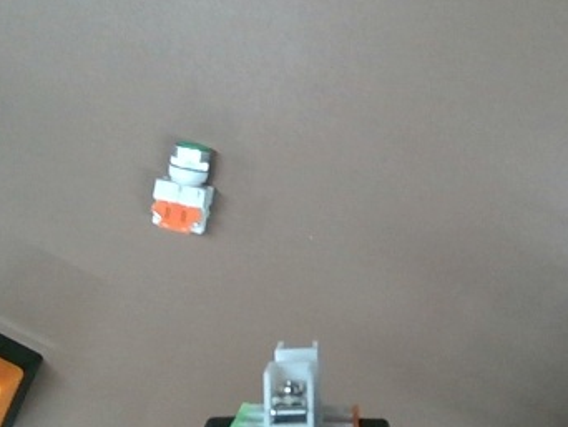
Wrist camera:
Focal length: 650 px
> Where along the depth axis is pixel 342,190, counting from the camera? Report lengths in cm.
~48.2 cm
> the depth at pixel 97,409? Report lengths in cm.
~53.1 cm
> what is distance between pixel 97,409 and pixel 44,171
Report lengths in cm.
~19.5 cm
> Estimate depth: pixel 430,276. Report lengths in cm.
~48.3 cm
> What's the camera depth reading for pixel 44,171? Report lengths in cm.
~50.8 cm
> At what distance from the camera does pixel 467,88 appear? Report lengths in cm.
~46.1 cm
> What's the z-distance of pixel 289,57 from the camera? Report lengths in cm.
~47.3 cm
> depth from camera for pixel 248,50
Report lengths in cm.
~47.6 cm
